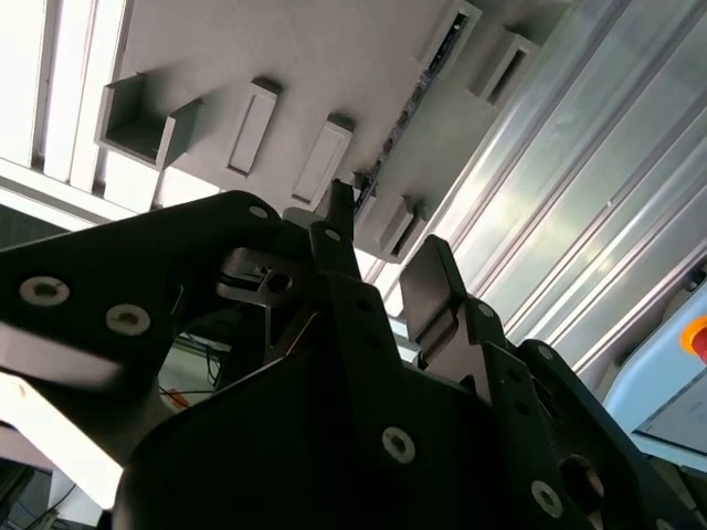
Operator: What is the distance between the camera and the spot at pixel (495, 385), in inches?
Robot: around 3.6 inches
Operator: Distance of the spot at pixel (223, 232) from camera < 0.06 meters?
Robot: no
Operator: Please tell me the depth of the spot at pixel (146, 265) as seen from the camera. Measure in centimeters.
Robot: around 8.0 centimeters
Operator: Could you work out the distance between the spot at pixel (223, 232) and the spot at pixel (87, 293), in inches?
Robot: around 1.3 inches
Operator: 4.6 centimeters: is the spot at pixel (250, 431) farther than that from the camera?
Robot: yes
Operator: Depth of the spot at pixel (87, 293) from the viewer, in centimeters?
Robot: around 7.0 centimeters
